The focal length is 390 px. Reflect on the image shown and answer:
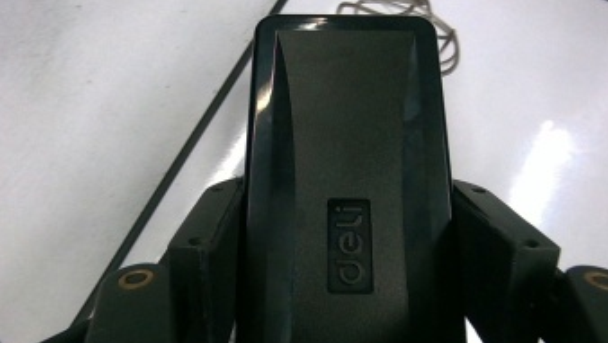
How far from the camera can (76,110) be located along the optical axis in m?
0.142

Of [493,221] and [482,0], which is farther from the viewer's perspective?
[482,0]

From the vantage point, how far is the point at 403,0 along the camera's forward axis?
146 millimetres

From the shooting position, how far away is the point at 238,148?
0.131 m

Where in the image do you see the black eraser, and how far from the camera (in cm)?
[346,211], 8.1 cm

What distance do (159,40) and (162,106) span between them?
28 mm

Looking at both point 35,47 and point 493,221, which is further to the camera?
point 35,47

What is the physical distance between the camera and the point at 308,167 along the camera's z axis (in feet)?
0.273

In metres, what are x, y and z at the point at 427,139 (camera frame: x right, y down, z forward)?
(0.027, -0.007, 0.086)

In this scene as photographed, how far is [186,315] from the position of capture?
0.224 feet

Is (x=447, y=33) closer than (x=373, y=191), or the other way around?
(x=373, y=191)

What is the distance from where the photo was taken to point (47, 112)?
0.466 ft

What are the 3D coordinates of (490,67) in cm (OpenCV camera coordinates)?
(6.6, -3.7, 13.7)

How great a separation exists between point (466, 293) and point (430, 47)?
0.056 metres

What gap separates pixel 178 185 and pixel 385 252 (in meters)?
0.076

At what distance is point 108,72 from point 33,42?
3.4 centimetres

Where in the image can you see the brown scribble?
(441,22)

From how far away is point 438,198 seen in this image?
0.269 ft

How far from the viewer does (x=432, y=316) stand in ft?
0.247
